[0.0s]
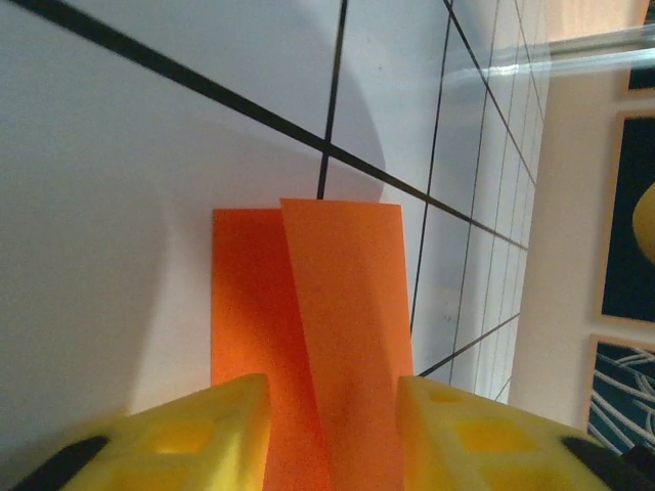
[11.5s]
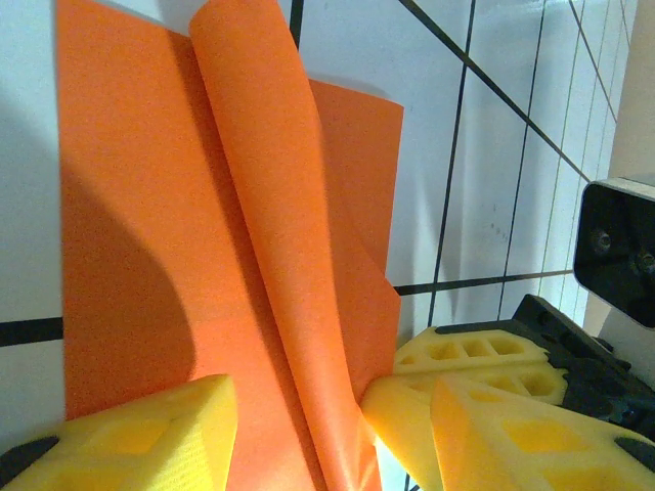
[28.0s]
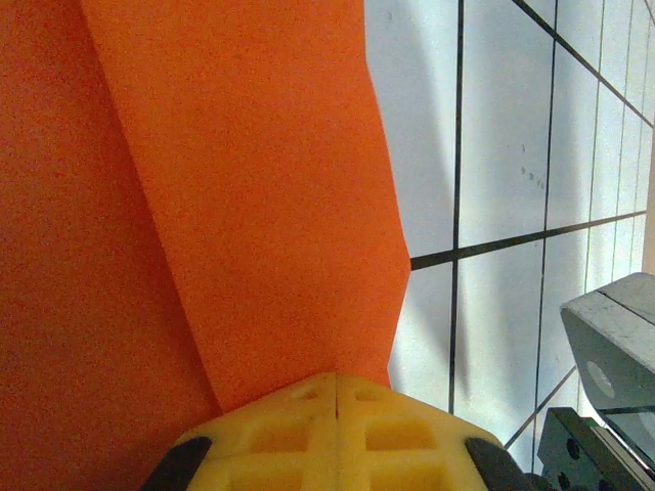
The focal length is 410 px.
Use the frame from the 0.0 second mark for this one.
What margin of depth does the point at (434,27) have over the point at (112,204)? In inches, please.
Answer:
4.8
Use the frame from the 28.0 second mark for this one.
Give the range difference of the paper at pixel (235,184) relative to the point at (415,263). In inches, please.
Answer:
-2.1
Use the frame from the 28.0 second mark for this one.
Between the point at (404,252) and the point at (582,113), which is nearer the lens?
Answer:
point at (404,252)
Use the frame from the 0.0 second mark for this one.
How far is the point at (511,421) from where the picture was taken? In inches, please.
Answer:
2.8
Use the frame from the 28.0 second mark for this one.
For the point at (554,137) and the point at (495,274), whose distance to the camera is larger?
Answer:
point at (554,137)
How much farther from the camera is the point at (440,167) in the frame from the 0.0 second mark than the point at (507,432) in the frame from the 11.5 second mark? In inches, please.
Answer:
6.0
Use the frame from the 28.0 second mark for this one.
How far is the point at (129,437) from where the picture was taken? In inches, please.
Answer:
2.6
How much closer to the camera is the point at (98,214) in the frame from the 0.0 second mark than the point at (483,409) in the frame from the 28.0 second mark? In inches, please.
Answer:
4.0
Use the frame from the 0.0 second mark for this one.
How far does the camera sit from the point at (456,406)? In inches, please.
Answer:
2.9
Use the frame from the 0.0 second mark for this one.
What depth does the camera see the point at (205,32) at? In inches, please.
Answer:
3.3
